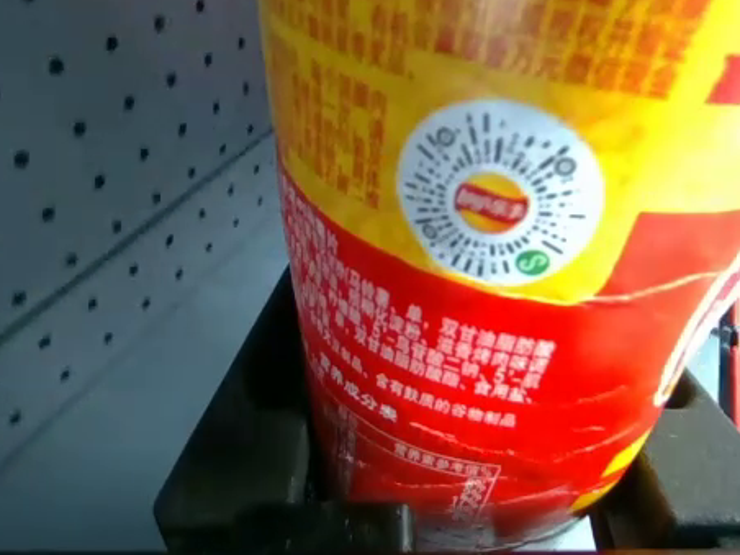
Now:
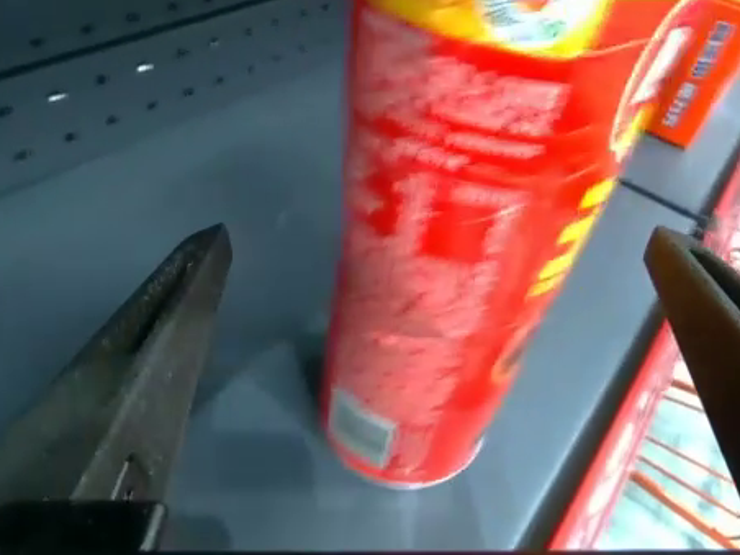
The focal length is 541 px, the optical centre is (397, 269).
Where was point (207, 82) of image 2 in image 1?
[201, 256]
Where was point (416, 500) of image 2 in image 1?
out of view
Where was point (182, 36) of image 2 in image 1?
[170, 222]
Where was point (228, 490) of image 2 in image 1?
out of view
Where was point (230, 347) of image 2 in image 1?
out of view
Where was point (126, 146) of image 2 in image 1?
[127, 360]
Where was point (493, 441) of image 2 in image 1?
out of view
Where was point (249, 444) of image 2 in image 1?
out of view
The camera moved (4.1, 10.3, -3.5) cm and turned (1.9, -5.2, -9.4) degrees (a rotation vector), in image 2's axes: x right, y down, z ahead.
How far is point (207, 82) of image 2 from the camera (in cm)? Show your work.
Same point in image 1: (201, 256)
Lens distortion: small
Corrected for the turn = (201, 256) rotated by (-1.9, 5.2, 9.4) degrees = (258, 247)
Disparity in y = 247 − 82 = 165 px
Pixels from centre = 247 − 269 = -22 px
Depth = (focal length × move down − pixels from centre × move ahead) ÷ disparity = (541 × 10.3 − (-22) × (-3.5)) ÷ 165 = (5572.3 − 77) ÷ 165 = 5495.3 ÷ 165 = 33.3 cm
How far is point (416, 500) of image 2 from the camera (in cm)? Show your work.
Same point in image 1: out of view, so can't triangulate
Estimated depth ≈ 19.2 cm
